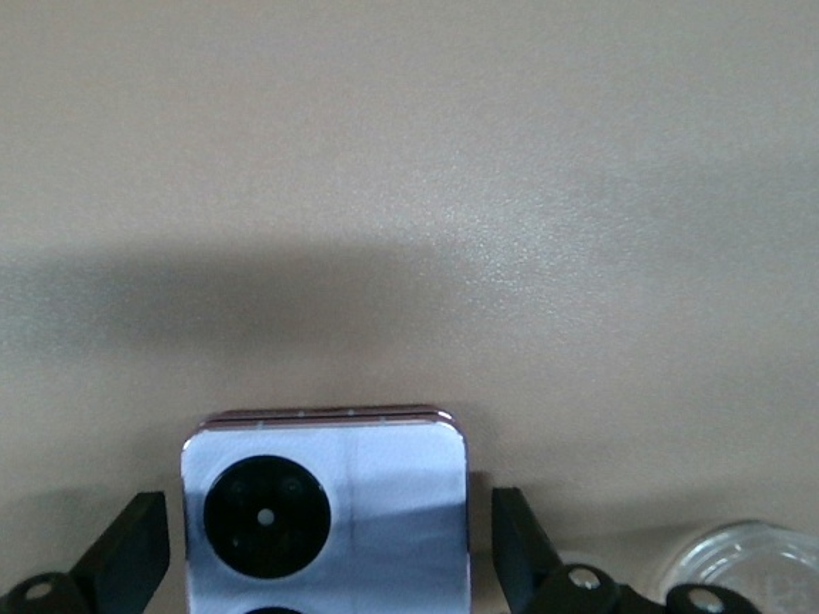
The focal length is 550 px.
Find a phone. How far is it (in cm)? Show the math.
Position in the image: (326, 516)
Endpoints: (185, 522), (466, 522)
Size in the image = 466 - 185 = 281 px
Physical size ~ 7.4 cm
Distance from the camera = focal length * physical size / size in the image = 550 * 7.4 / 281 = 14.5 cm
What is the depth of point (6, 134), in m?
0.15
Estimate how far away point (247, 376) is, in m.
0.16
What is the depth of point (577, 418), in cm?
15.8
